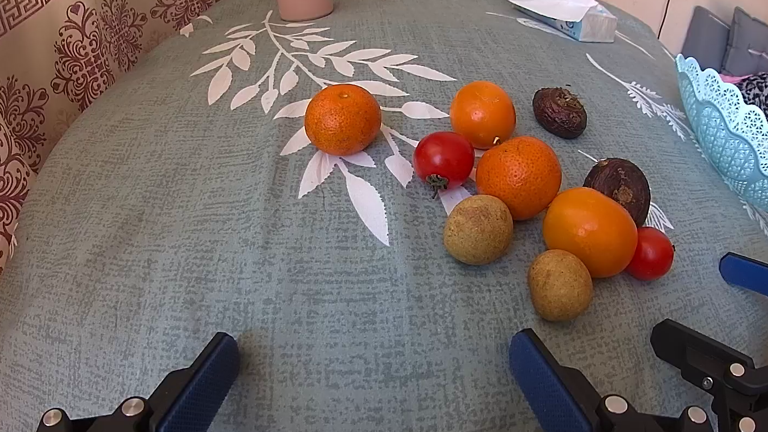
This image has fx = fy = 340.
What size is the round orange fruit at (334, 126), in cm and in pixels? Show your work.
Real size ≈ 3.8 cm
Opposite edges: (315, 146), (369, 92)
Apparent size = √((369 − 315)² + (146 − 92)²) = 76 px
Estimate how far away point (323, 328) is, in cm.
11.6
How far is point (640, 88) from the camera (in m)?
0.238
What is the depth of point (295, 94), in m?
0.207
